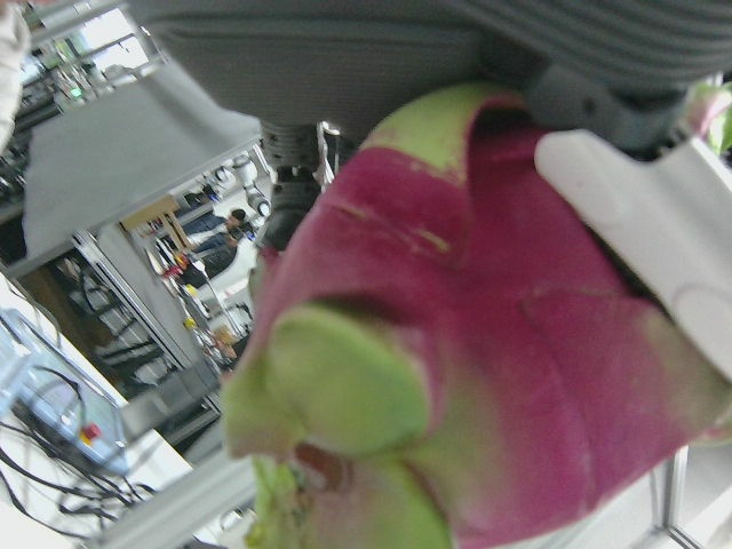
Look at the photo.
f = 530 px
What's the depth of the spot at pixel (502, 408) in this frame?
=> Roughly 8.4 cm
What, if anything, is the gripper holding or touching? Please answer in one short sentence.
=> The gripper is holding a dragon fruit.
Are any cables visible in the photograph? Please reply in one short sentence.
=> Yes, dark cables are visible.
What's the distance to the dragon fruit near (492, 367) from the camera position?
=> Roughly 8.5 cm
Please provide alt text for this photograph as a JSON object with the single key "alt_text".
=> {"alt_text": "A close-up of a pink and green dragon fruit in a robotic gripper, with a cluttered indoor workspace in the background."}
